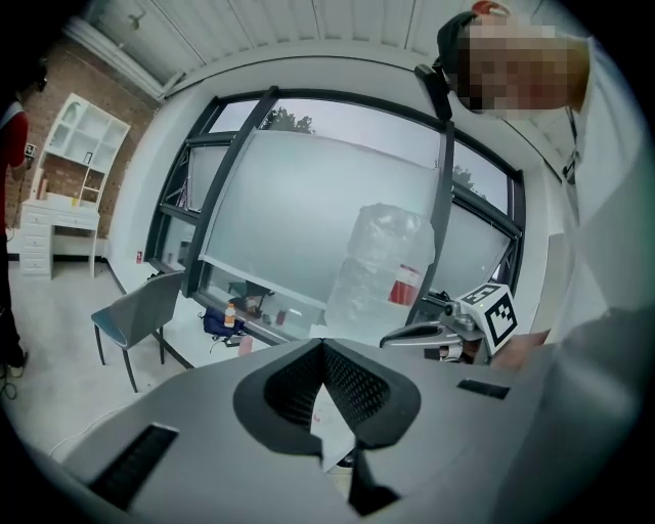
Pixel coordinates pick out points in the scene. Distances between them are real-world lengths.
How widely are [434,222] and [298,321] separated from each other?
123.6 cm

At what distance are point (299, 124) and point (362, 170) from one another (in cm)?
77.8

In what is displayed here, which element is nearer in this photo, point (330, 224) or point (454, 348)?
point (454, 348)

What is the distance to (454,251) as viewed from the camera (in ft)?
3.34

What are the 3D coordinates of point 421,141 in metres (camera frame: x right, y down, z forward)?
(0.801, -0.992, 0.970)

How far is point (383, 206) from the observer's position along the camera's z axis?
0.42m

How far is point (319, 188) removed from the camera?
1.05 metres

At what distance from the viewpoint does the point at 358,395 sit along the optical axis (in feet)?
0.23

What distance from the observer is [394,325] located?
39.9cm

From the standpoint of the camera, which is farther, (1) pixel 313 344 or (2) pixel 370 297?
(2) pixel 370 297

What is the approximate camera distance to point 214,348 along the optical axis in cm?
77.0

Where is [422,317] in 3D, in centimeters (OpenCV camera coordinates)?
(69.0, 40.4, 95.2)

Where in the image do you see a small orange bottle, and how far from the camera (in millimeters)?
(230,316), 984 millimeters

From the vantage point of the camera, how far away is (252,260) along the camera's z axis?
113.4cm

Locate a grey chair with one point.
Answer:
(138,312)

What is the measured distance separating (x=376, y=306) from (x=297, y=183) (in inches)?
41.03

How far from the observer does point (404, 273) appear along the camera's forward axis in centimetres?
37.7

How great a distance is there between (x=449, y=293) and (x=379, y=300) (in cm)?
117.7

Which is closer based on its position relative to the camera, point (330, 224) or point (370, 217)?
point (370, 217)
